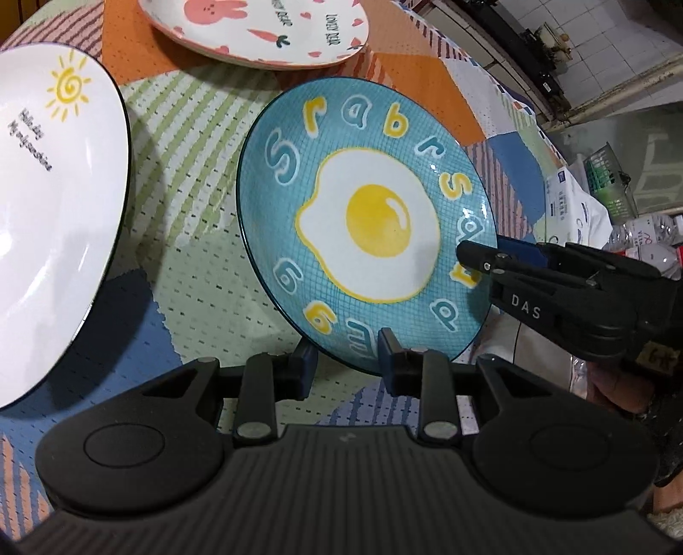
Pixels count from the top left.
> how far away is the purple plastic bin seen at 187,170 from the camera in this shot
Not in frame
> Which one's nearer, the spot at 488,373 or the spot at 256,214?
The spot at 488,373
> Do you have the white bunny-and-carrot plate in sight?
Yes
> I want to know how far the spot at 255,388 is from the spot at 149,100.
181mm
